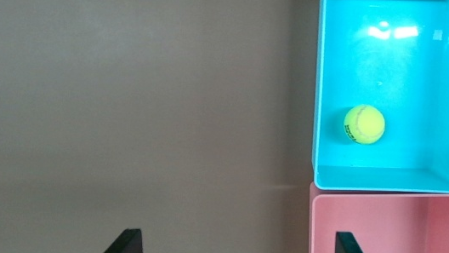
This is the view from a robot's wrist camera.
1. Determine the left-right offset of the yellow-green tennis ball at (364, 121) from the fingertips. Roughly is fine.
Should be 176mm to the right.
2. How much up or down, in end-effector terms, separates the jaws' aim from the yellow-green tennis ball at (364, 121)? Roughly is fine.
14mm up in the wrist view.
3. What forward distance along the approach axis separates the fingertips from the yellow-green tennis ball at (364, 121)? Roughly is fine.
365mm forward.
